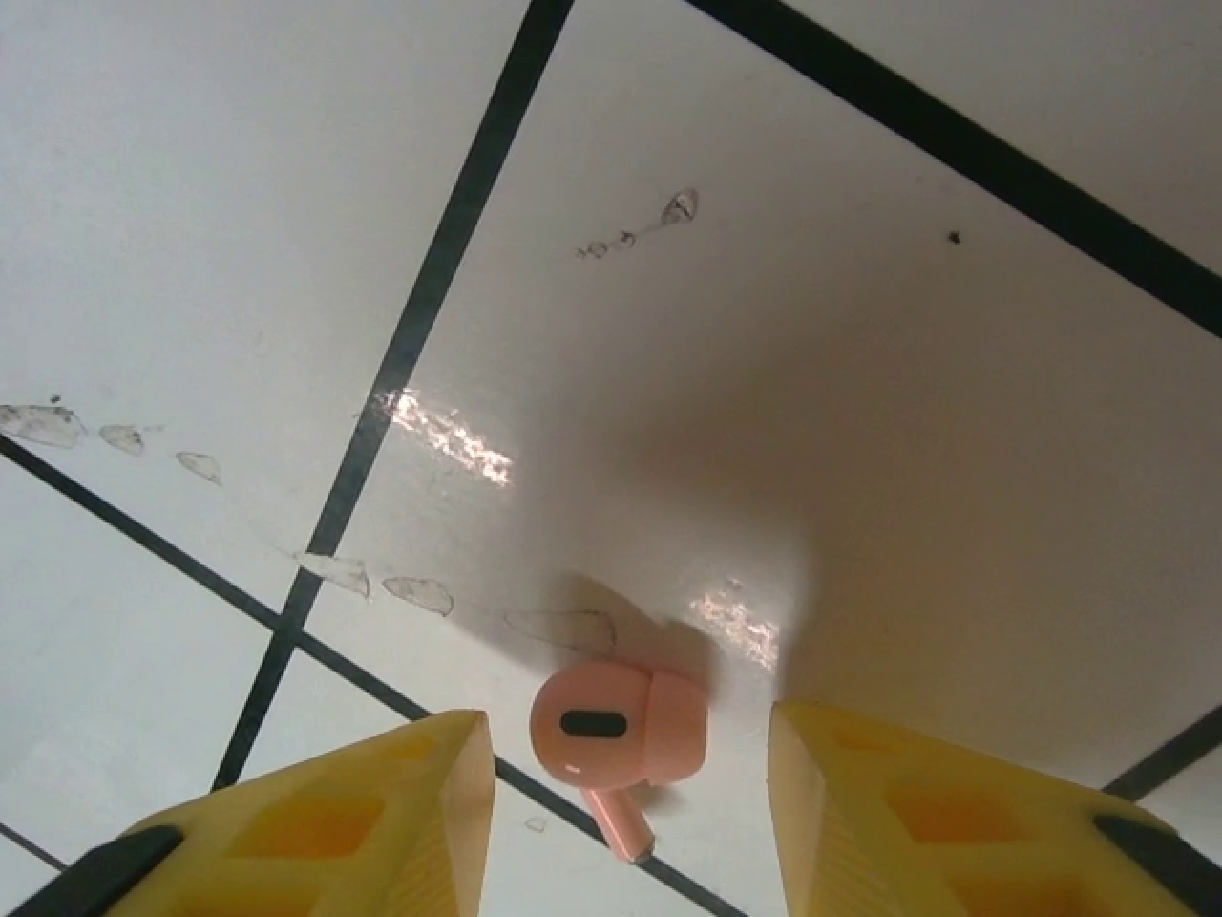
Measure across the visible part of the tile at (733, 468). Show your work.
True span ≈ 9.5 cm
Opposite edges: (452, 289), (1161, 741)
Apparent span = √((1161 - 452)² + (741 - 289)²) = 841 px
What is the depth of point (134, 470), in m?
0.109
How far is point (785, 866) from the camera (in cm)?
8.5
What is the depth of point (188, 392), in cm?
10.1
